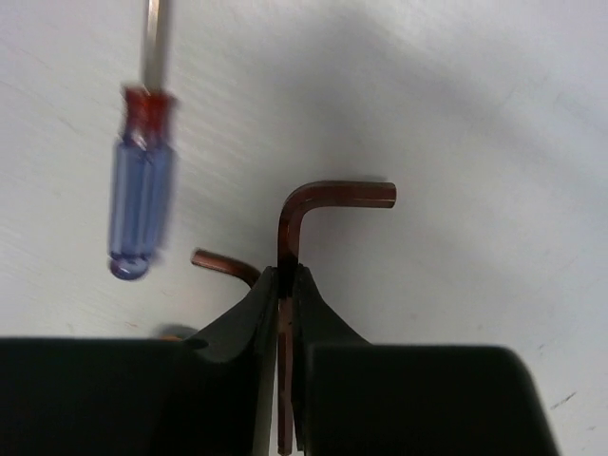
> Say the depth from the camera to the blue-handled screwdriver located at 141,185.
Approx. 134 mm
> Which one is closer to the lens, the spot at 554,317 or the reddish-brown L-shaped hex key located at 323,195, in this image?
The reddish-brown L-shaped hex key located at 323,195
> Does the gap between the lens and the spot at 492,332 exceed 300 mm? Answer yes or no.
No
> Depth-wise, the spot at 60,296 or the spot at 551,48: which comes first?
The spot at 551,48
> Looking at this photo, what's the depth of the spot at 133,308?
Approx. 172 mm
